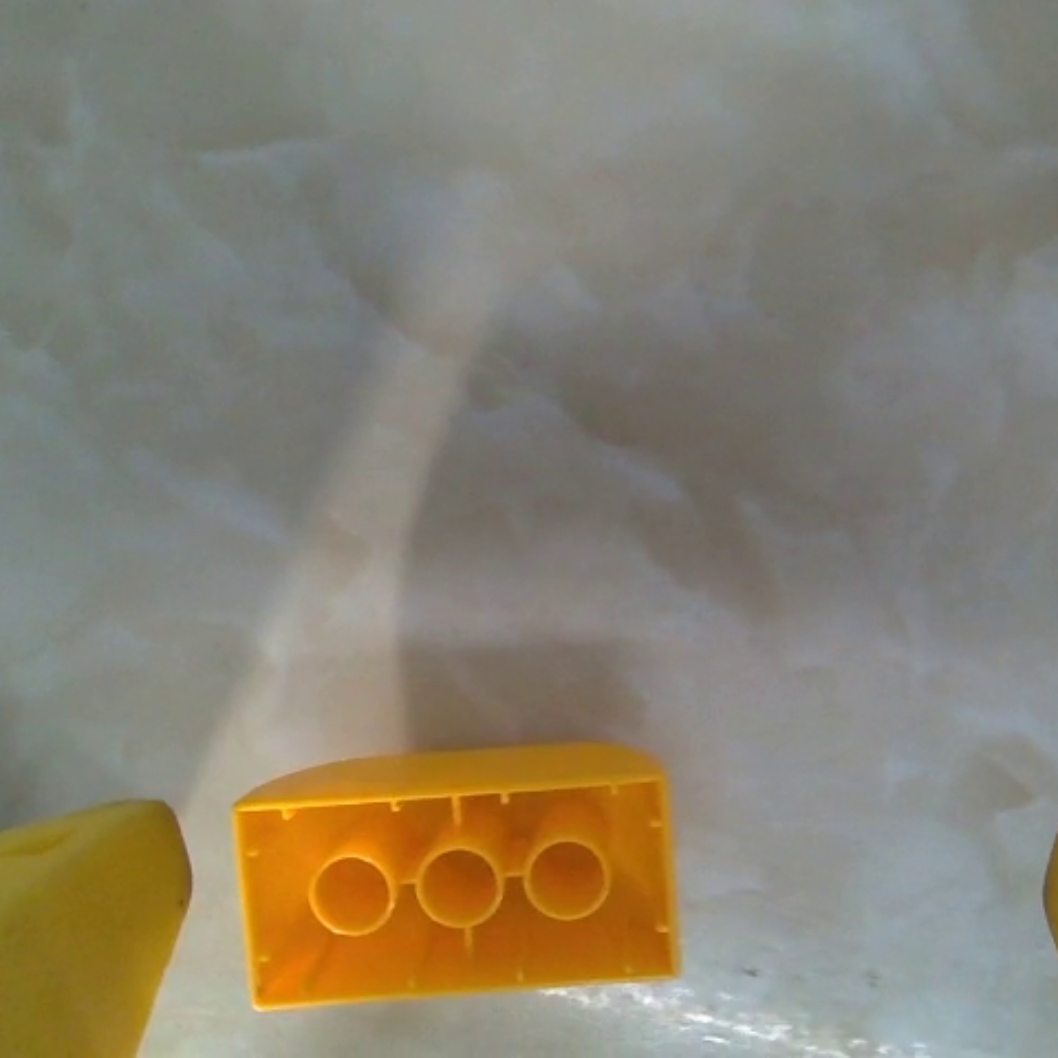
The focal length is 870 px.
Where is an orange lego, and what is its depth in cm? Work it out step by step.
Location: (419, 876)
Opposite edges: (242, 890), (670, 855)
Size in pixels = √((670 − 242)² + (890 − 855)²) = 429 px
True size ≈ 6.3 cm
Depth = focal length × true size ÷ size in pixels = 870 × 6.3 ÷ 429 = 12.8 cm
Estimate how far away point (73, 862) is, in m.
0.076
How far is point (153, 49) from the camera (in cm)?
14.2
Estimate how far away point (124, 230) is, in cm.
14.3
